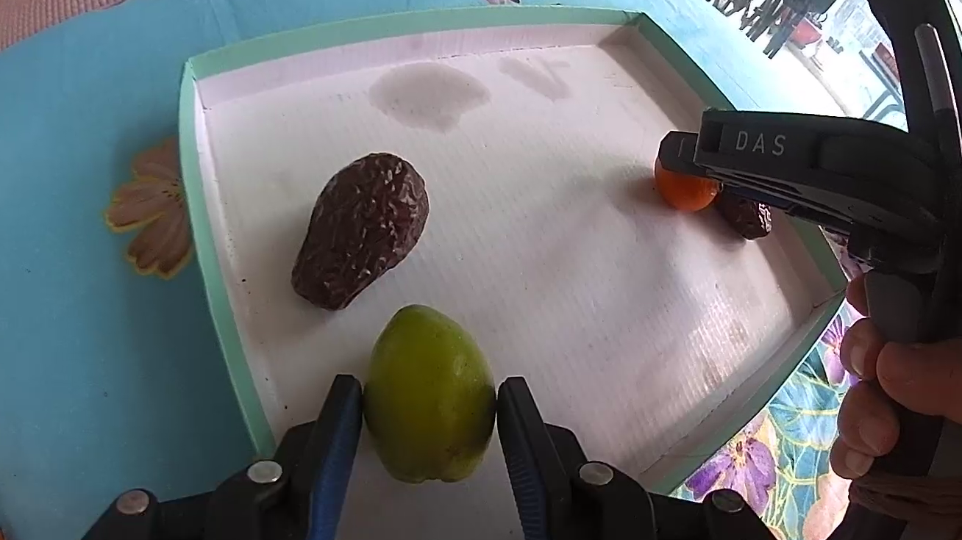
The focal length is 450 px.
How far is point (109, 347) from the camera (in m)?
0.136
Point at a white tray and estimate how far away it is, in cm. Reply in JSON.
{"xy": [190, 164], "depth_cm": 14.4}
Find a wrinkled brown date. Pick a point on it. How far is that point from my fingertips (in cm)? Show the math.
Where the fingertips would meet: at (423, 387), depth ≈ 13.1 cm
Wrinkled brown date: at (362, 230), depth ≈ 14.1 cm
Ahead = object depth - fingertip depth = 14.1 - 13.1 = 1.0 cm
Right of the fingertips ≈ -1.9 cm
Down from the fingertips ≈ -4.7 cm
Straight-line distance = √(ahead² + right² + down²) = √(1.0² + (-1.9)² + (-4.7)²) = 5.2 cm
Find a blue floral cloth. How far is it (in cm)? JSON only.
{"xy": [42, 164], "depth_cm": 16.5}
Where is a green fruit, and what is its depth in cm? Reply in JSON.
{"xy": [428, 402], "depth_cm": 10.3}
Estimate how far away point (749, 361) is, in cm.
17.6
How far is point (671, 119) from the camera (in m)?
0.244
